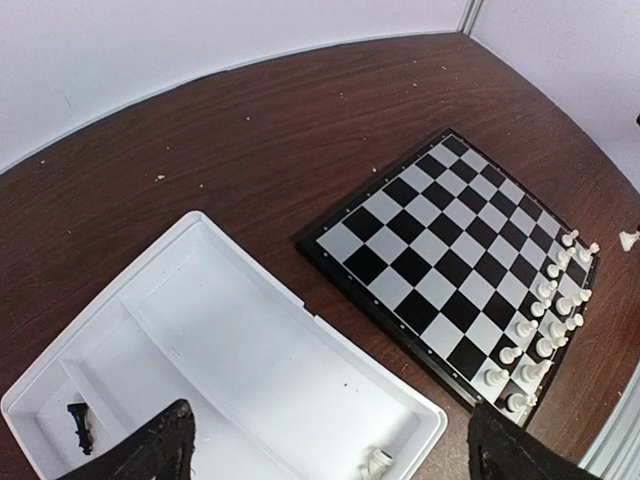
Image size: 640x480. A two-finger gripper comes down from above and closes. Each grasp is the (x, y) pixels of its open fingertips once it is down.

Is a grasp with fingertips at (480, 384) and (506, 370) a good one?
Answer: Yes

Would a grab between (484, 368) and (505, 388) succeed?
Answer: Yes

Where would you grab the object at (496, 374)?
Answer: [[482, 389], [504, 364]]

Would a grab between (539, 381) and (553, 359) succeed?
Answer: No

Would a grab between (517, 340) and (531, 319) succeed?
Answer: Yes

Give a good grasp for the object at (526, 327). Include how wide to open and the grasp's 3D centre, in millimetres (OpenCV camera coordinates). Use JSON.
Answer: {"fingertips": [[508, 317], [540, 343]], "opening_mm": 45, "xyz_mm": [191, 79, 286]}

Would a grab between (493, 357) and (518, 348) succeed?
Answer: Yes

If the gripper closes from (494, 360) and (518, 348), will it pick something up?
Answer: Yes

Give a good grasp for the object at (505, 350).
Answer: [[502, 339], [512, 370]]

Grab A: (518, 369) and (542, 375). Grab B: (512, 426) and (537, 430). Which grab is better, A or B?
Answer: A

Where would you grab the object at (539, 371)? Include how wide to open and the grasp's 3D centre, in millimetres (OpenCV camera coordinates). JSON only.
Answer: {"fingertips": [[514, 389], [545, 355]], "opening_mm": 53, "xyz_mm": [189, 114, 264]}

